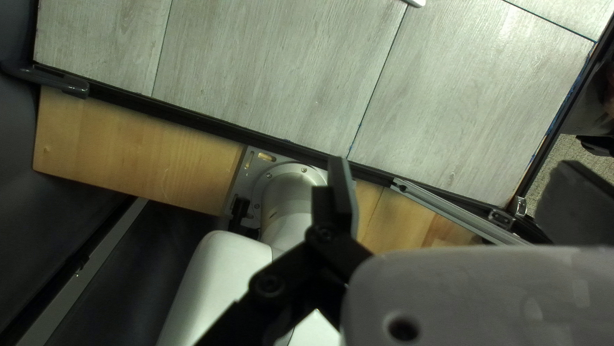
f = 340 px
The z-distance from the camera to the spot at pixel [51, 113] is 0.474 metres.
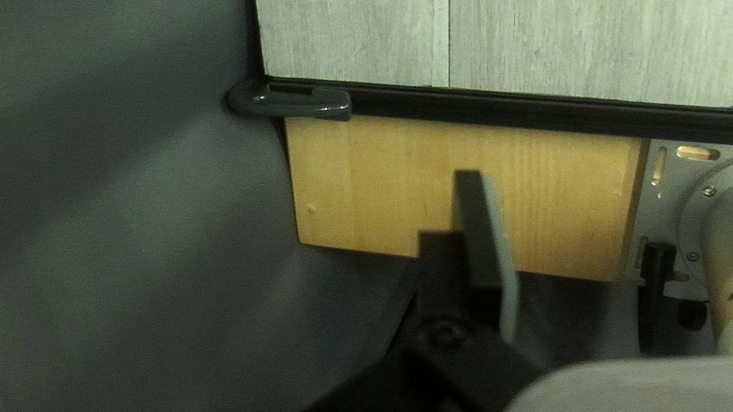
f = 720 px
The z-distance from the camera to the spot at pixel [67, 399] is 0.416 metres.
